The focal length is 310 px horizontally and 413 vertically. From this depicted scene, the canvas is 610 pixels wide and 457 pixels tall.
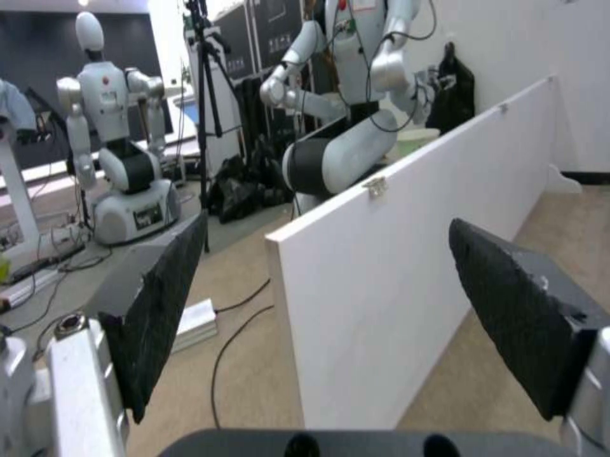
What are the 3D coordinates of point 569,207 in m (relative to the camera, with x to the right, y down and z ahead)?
(1.125, -0.062, 1.328)

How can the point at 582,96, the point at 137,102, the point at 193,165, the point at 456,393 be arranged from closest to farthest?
the point at 456,393
the point at 582,96
the point at 137,102
the point at 193,165

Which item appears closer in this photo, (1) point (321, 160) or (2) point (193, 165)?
(1) point (321, 160)

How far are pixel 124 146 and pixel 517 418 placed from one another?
88.88 inches

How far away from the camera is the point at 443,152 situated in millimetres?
681

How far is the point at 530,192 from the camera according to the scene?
128.3cm

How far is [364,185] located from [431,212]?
23.7 cm

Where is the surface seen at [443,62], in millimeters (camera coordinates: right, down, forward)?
(790, -713, 1790)

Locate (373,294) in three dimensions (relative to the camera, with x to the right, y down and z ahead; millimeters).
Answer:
(116, 87, 543)

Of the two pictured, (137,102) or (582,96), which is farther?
(137,102)

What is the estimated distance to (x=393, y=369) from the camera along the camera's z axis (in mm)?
617

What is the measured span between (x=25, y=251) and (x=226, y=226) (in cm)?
124.6

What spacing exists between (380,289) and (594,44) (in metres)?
1.579

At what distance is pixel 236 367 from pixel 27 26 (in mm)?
5139

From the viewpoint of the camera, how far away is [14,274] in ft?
5.354

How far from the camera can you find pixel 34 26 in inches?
159.50

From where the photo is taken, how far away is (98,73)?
2.005 m

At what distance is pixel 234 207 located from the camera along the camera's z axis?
2084 millimetres

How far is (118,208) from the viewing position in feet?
6.015

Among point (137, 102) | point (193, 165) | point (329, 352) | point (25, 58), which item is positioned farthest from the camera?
point (25, 58)

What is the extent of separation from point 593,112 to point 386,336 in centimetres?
153.5

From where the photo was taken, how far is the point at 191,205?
2.485 m

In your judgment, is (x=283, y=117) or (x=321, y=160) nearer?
(x=321, y=160)
